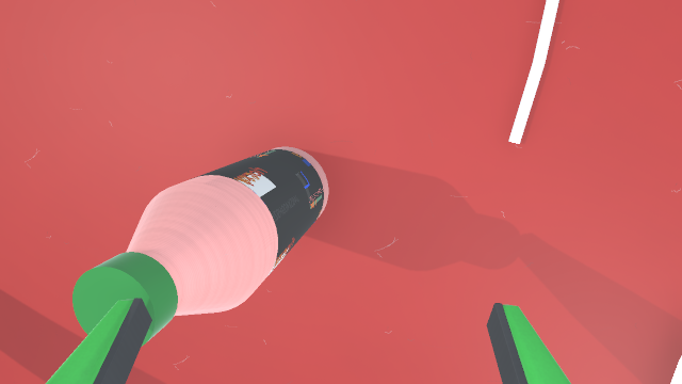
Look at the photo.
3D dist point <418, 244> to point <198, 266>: 0.177 m
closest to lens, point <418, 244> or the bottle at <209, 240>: the bottle at <209, 240>
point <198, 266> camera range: 0.158 m
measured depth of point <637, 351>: 0.285 m
